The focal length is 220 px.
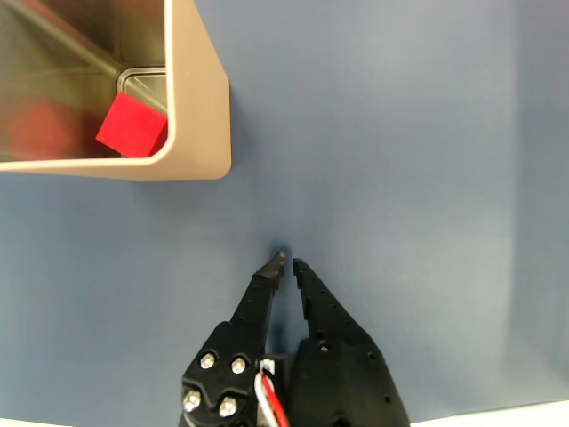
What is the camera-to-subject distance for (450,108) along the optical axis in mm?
150

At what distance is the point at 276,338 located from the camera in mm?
162

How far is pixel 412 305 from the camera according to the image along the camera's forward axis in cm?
15.6

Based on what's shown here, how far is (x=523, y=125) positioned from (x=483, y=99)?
0.034m

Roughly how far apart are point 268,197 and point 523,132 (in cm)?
18.4

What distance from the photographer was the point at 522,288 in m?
0.154

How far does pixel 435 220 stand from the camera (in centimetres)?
15.3

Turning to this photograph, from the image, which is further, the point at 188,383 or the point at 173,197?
the point at 173,197

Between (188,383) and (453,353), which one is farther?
(453,353)

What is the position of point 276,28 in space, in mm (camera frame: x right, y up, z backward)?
(-1, 129, -151)

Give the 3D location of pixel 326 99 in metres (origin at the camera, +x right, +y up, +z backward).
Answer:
(0.034, 0.079, -0.152)

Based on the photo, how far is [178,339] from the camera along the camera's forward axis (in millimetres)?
161

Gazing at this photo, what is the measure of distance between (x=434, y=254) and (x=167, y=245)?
0.623ft

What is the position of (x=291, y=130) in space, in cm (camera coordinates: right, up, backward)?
(0.9, 5.8, -15.3)

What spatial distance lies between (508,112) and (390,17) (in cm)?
10.6

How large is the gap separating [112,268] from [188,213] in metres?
0.070

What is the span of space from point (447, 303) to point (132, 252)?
229 millimetres

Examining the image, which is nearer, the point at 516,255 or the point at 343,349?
the point at 343,349

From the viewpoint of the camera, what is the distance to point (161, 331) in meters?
0.161

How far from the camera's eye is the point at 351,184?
154mm

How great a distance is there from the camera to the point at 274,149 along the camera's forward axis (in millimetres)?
154
